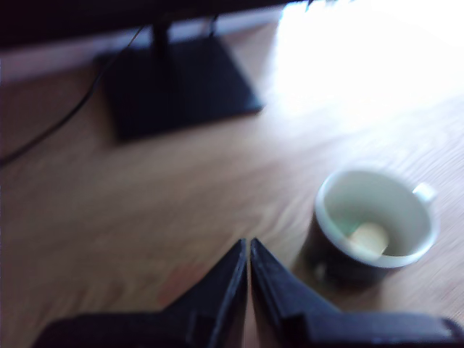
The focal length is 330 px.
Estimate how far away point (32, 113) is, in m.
0.391
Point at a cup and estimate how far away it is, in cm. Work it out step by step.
Position in the image: (355, 197)
Endpoints: (361, 285), (386, 174)
Apparent span = √((386 − 361)² + (285 − 174)²) = 114 px
Physical span ≈ 9.0 cm
Distance = focal length × physical span ÷ apparent span = 330 × 9.0 ÷ 114 = 26.1 cm
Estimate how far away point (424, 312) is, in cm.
26.1
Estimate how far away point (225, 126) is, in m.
0.387
